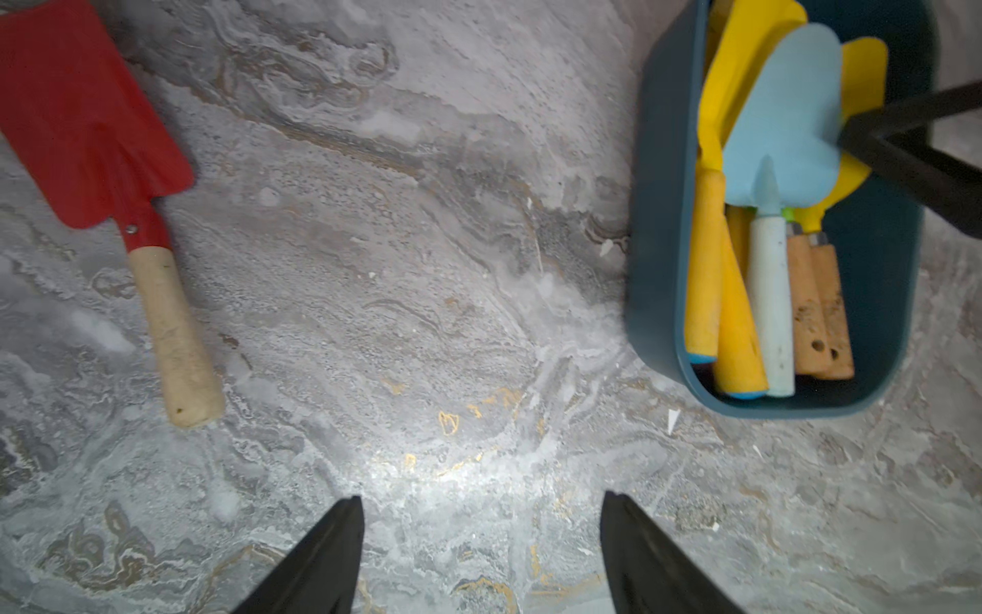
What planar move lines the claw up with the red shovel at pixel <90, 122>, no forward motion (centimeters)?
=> 20.1 centimeters left, 9.1 centimeters up
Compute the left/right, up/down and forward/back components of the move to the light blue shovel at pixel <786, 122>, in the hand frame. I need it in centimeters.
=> 17.2 centimeters right, 9.1 centimeters up, 15.7 centimeters forward
